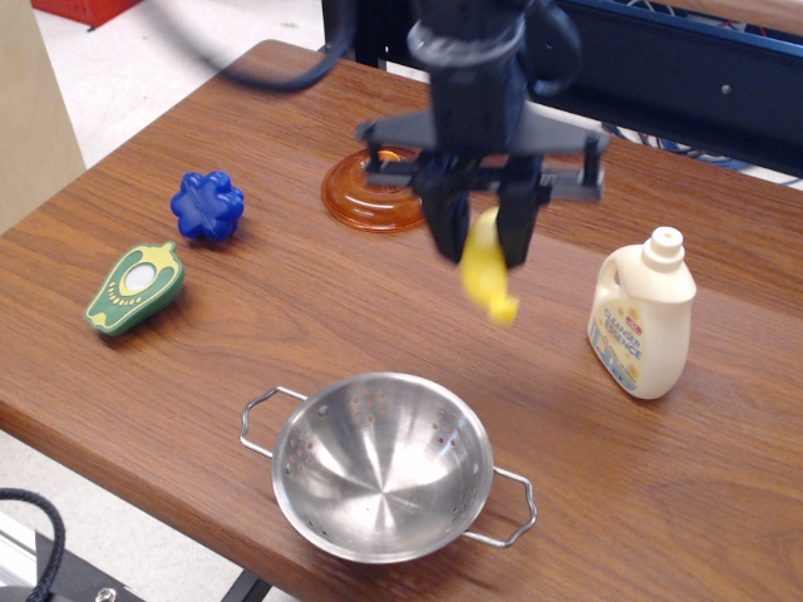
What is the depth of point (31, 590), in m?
0.258
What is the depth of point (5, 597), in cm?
25.6
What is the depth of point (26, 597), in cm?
25.6
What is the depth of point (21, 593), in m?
0.257
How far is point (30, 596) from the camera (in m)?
0.256
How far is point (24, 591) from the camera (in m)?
0.258
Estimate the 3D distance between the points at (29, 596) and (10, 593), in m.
0.007
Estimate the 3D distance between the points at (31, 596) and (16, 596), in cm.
0.5
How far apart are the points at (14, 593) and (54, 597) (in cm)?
1.4
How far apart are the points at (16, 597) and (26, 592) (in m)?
0.003
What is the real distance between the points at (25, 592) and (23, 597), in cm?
0.2
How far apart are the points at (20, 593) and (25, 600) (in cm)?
0.3
